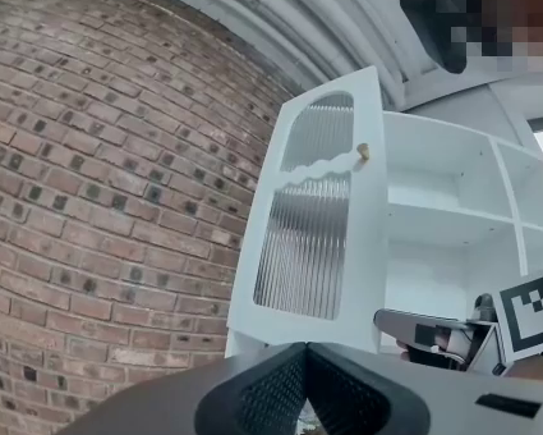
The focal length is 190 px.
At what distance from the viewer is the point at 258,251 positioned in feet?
1.312

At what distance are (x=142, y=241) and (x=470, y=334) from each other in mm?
691

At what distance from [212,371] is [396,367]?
0.266ft

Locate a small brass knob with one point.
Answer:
(363, 152)

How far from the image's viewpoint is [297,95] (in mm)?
1077

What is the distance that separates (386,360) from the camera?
64 mm

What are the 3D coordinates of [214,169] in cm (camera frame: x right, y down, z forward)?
(-20.5, -17.1, 69.4)

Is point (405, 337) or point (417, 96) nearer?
point (405, 337)

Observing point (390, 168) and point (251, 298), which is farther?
point (390, 168)

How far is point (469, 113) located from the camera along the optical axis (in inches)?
29.95

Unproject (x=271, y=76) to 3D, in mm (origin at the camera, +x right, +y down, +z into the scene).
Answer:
(-28, -779, 977)

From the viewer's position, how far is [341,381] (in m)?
0.061

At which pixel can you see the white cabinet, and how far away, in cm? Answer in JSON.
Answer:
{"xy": [452, 215], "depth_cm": 33.5}

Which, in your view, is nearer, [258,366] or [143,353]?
[258,366]

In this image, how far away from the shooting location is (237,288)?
0.388 metres

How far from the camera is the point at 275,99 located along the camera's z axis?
0.955 m

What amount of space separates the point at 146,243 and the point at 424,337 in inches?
25.39

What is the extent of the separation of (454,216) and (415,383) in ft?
1.595

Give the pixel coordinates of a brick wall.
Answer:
[82,215]

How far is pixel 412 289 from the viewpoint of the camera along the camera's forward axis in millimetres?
473
